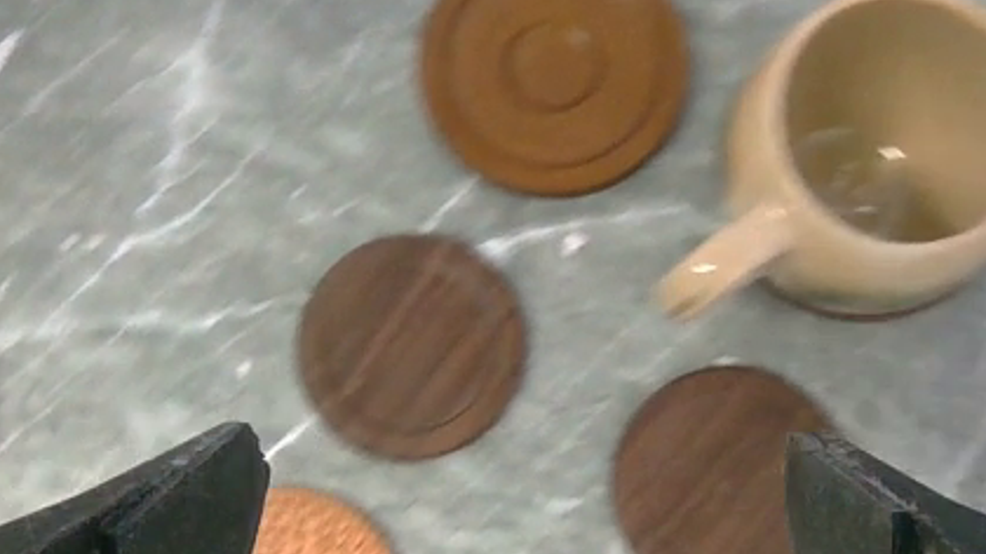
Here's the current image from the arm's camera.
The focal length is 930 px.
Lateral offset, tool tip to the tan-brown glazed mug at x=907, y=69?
Maybe 12.1cm to the right.

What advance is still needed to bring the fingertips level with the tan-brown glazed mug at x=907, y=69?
Roughly 18.5cm.

